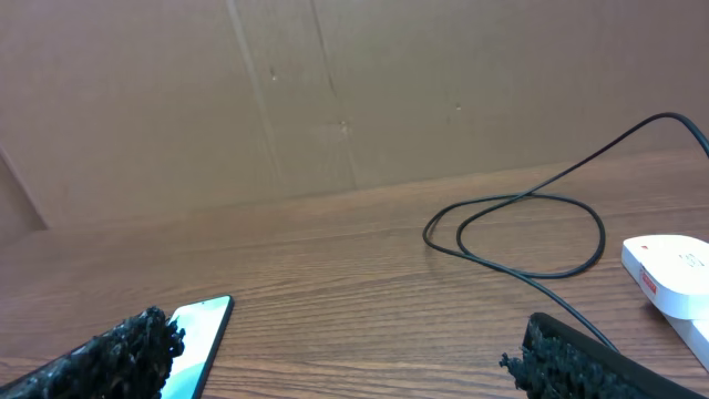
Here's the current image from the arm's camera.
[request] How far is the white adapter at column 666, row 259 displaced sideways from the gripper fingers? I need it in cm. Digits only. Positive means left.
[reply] -25
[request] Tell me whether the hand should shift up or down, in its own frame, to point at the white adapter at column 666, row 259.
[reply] down
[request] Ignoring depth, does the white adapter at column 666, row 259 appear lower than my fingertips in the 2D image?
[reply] no
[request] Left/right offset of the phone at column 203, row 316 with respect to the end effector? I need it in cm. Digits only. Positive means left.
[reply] +17
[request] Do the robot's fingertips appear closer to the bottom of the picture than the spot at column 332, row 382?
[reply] no
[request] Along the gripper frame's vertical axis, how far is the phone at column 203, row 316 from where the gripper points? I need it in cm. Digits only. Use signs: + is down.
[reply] +22
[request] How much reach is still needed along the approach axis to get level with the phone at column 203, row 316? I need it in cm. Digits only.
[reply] 24
